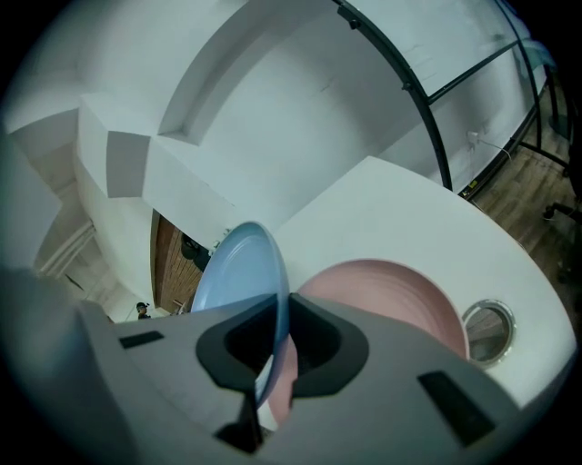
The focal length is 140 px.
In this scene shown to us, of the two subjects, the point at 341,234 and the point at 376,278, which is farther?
the point at 341,234

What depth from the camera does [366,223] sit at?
0.258m

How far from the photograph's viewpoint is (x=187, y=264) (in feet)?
4.221

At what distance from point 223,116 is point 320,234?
67.6cm

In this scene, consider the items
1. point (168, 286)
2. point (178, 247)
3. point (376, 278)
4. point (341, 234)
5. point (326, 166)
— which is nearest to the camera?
point (376, 278)

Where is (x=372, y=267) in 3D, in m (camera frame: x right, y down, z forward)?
(0.105, 0.050, 0.160)

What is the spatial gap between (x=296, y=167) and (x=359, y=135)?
12.79 inches

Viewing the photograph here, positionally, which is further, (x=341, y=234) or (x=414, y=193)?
(x=341, y=234)

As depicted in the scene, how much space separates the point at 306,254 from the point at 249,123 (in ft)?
1.989

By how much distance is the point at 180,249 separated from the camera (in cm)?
113.2

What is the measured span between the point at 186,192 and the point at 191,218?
0.148 meters

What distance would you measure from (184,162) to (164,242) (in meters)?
1.115

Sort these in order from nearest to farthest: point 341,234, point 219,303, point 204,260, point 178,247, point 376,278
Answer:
1. point 376,278
2. point 219,303
3. point 341,234
4. point 204,260
5. point 178,247

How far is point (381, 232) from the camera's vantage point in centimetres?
21.9

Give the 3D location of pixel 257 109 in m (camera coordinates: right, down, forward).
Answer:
(-0.143, -0.519, 0.478)

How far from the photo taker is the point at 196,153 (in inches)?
21.56

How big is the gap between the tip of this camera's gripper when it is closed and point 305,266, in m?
0.224

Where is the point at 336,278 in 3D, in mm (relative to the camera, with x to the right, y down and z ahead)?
(70, 75, 199)

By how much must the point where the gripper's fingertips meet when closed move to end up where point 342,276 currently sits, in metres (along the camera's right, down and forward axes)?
(0.084, 0.018, 0.086)

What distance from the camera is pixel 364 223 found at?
26.4 cm

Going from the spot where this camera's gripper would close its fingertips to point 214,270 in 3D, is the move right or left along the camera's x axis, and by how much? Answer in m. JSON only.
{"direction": "left", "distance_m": 0.130}

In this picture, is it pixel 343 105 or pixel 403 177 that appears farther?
pixel 343 105

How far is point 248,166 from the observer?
63.6 centimetres

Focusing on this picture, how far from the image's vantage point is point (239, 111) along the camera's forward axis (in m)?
0.483

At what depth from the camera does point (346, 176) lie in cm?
44.8

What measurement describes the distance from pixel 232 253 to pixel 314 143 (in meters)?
0.581

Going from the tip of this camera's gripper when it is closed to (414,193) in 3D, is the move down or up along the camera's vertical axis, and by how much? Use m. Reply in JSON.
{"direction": "up", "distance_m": 0.119}
